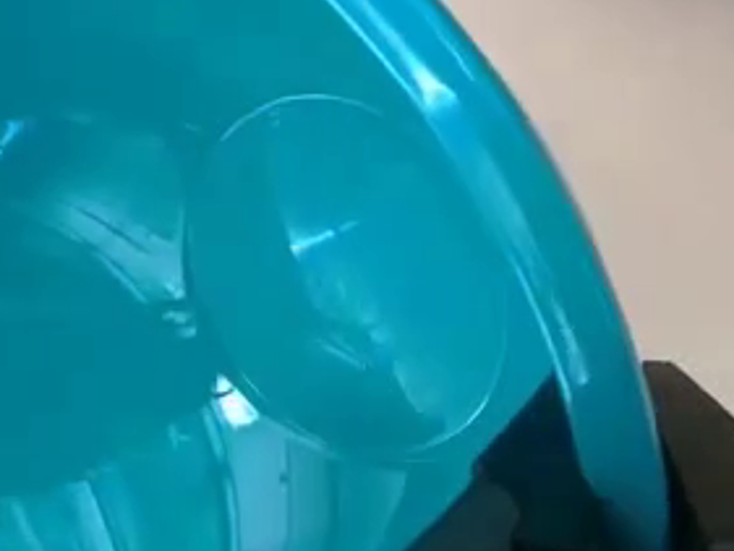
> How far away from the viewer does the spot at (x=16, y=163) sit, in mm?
166 millimetres.
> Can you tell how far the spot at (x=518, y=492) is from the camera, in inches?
2.7 inches.
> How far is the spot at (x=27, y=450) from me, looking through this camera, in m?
0.177 metres.
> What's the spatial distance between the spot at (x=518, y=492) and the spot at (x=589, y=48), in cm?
17.8 centimetres.
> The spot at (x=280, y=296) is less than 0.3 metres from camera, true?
Yes.
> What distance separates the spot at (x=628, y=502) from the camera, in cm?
7.3 centimetres.
